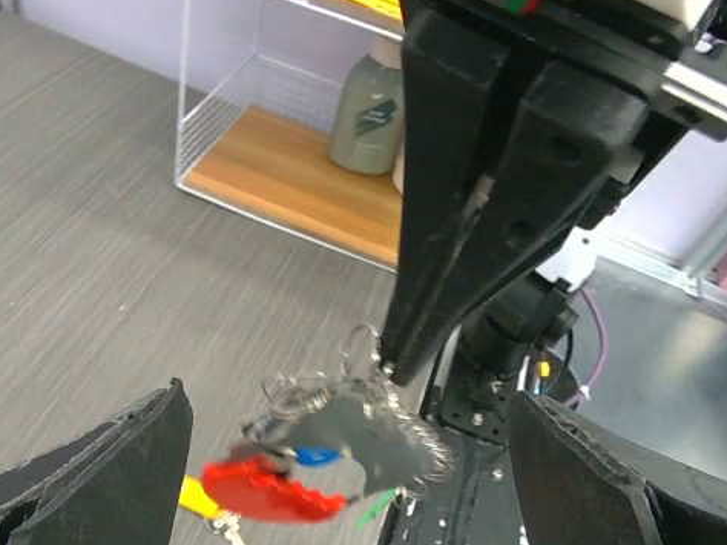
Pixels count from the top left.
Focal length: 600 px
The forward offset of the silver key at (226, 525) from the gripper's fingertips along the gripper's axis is 0.095 meters.
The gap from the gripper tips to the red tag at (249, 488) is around 0.088 meters.
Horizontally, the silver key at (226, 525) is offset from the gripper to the left.
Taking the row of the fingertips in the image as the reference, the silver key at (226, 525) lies below it.
